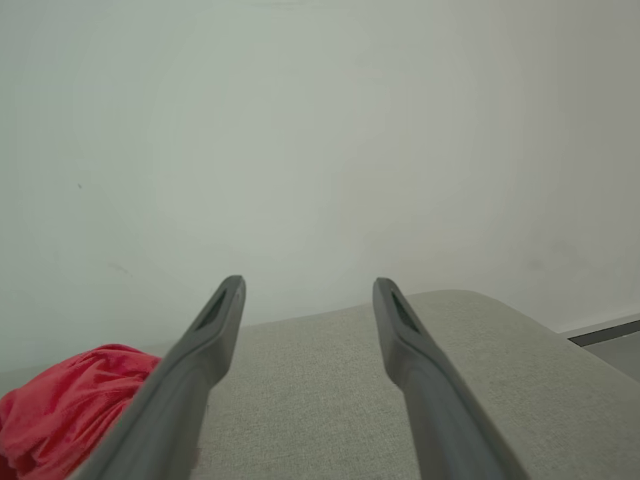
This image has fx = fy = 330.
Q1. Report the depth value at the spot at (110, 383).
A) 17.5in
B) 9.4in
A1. B)

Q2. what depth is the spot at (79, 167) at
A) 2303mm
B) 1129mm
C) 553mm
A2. C)

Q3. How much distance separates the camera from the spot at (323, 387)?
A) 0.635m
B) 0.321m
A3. B)

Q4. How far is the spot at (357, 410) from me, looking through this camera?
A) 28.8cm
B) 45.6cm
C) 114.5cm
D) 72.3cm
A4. A)

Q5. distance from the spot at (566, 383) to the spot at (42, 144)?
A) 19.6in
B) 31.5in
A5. B)

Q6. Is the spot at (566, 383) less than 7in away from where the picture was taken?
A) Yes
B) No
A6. B)

